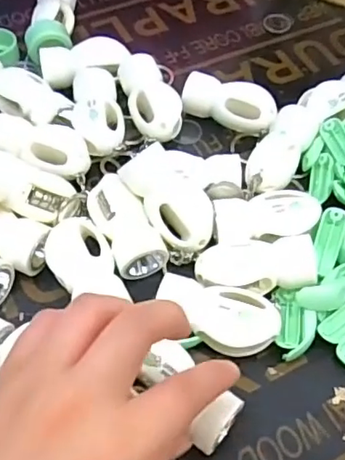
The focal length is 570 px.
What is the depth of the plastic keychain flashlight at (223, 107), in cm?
40.4
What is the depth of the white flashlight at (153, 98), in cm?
40.2
